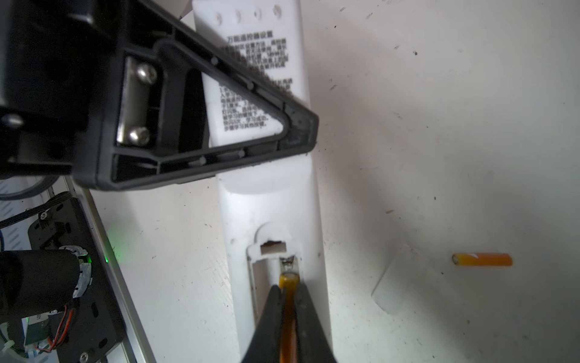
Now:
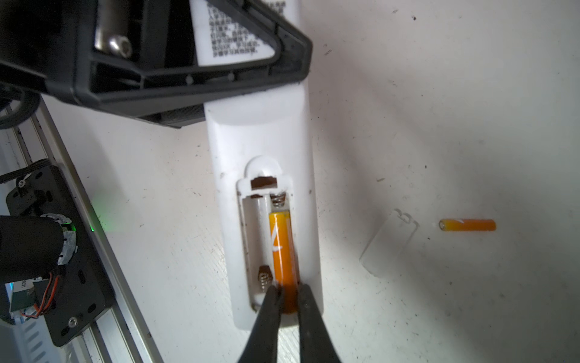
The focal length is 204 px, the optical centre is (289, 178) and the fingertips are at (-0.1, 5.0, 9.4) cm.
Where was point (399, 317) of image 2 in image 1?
[415, 358]
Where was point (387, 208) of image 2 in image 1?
[398, 241]
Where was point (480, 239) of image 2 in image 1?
[496, 275]
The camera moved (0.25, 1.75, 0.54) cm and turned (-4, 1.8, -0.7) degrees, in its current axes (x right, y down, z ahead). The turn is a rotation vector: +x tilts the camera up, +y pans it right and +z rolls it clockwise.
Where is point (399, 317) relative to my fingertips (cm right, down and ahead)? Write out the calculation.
In image 1: (415, 358)
Lens distortion: small, but non-square pixels can throw off triangulation
Depth ≈ 18.8 cm
Right of the camera ≈ 10.2 cm
Down from the camera ≈ 12.0 cm
From the fingertips = (right, down, depth) − fingertips = (10.2, 12.0, 18.8) − (-0.1, 5.0, 9.4) = (10.3, 7.0, 9.4) cm
If I closed now, would that point be between the fingertips? no
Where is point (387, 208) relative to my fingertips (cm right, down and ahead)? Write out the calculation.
In image 1: (398, 241)
Lens distortion: small, but non-square pixels can throw off triangulation
Depth ≈ 20.7 cm
Right of the camera ≈ 10.0 cm
Down from the camera ≈ 2.9 cm
From the fingertips = (right, down, depth) − fingertips = (10.0, 2.9, 20.7) − (-0.1, 5.0, 9.4) = (10.1, -2.1, 11.3) cm
If I closed now, would that point be between the fingertips? no
